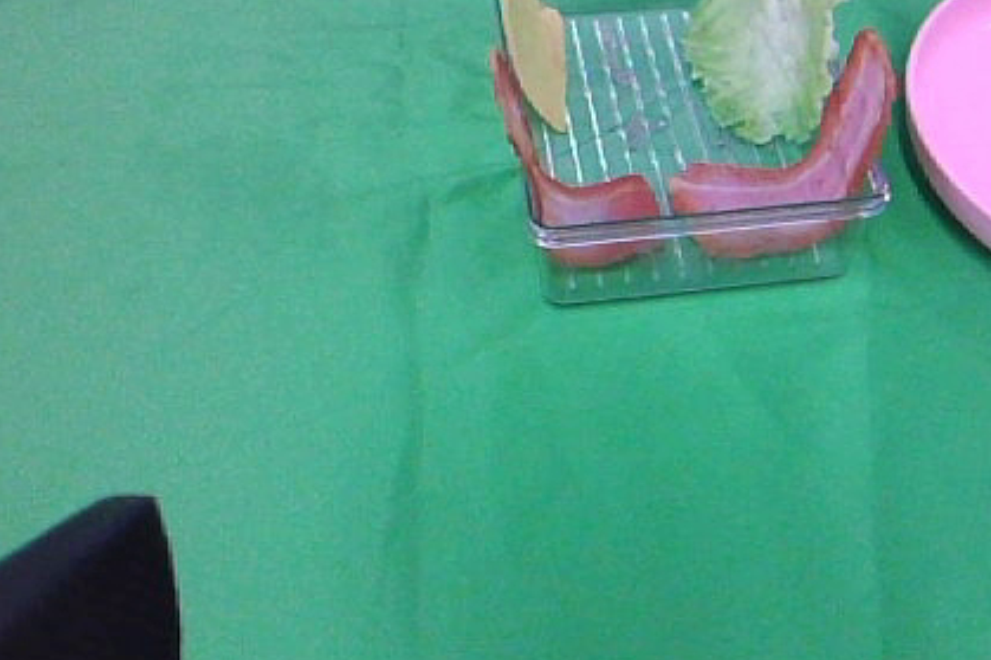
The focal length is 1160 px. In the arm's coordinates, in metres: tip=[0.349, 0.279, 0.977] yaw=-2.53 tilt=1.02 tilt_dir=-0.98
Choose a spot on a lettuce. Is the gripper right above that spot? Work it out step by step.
Lettuce: at (760, 43)
Spot straight below the gripper: below the picture
Gap right in the picture: about 0.068 m
Gap up in the picture: about 0.326 m
Picture right, in the arm's axes = (cos(yaw), sin(yaw)) = (cos(-2.53), sin(-2.53)) = (-0.819, -0.574)
Picture up, in the arm's axes = (-sin(yaw), cos(yaw)) = (0.574, -0.819)
Move = gap right * picture right + gap up * picture up = 0.068 * (-0.819, -0.574) + 0.326 * (0.574, -0.819) = (0.131, -0.306) m
Goal = tip + move = (0.349, 0.279) + (0.131, -0.306) = (0.480, -0.027) m
Length of the move = sqrt(0.131^2 + (-0.306)^2) = 0.333 m
Lined up (within 0.02 m)? 0.333 >= 0.02, so no
